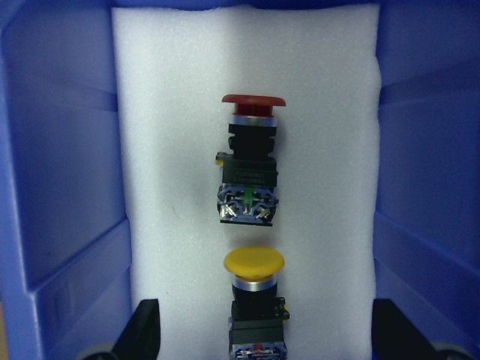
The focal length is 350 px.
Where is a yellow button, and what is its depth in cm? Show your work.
Location: (252, 262)
Edge pixels: (224, 264), (283, 264)
Size in pixels = 283 − 224 = 59 px
Real size ≈ 3.7 cm
Depth = focal length × real size / size in pixels = 350 × 3.7 / 59 = 21.9 cm
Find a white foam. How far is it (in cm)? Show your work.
Location: (182, 59)
Edge pixels: (125, 186), (376, 182)
Size in pixels = √((376 − 125)² + (186 − 182)²) = 251 px
Real size ≈ 16.9 cm
Depth = focal length × real size / size in pixels = 350 × 16.9 / 251 = 23.6 cm
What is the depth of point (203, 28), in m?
0.222
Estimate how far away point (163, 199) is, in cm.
23.7
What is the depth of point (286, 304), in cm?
24.7
